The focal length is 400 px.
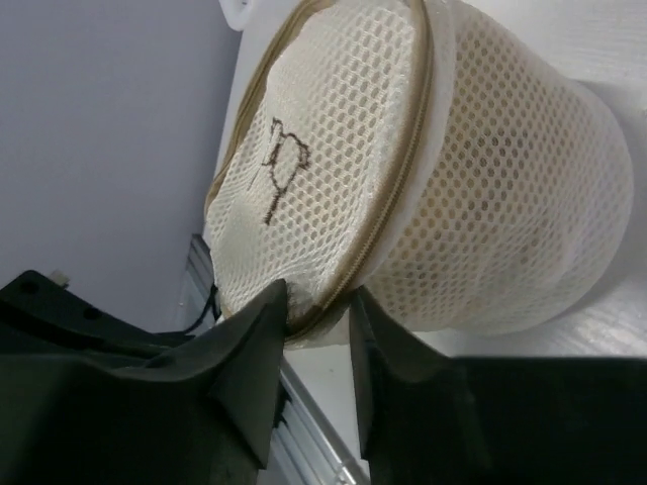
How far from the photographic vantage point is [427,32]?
0.115 m

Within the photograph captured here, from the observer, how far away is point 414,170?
116 mm

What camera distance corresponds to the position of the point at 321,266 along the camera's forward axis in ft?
0.427

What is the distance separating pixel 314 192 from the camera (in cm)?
13.5

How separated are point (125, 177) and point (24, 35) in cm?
21.1

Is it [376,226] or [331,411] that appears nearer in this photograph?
[376,226]

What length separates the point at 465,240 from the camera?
0.455ft

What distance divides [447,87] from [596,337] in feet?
0.534

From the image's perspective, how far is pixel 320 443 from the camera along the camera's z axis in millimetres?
387

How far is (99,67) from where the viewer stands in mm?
545

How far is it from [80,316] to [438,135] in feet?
0.590

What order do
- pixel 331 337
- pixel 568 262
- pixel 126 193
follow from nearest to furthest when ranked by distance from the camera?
pixel 331 337 → pixel 568 262 → pixel 126 193

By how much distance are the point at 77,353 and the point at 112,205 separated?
0.524 metres

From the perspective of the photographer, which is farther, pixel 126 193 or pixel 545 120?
pixel 126 193

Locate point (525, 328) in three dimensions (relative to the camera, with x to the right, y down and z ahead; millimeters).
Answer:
(103, 47, 211)

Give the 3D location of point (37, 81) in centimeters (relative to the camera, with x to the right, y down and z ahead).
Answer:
(-38.7, -21.0, 51.7)

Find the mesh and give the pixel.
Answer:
(505, 182)

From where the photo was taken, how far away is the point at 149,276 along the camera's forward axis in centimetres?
71.0
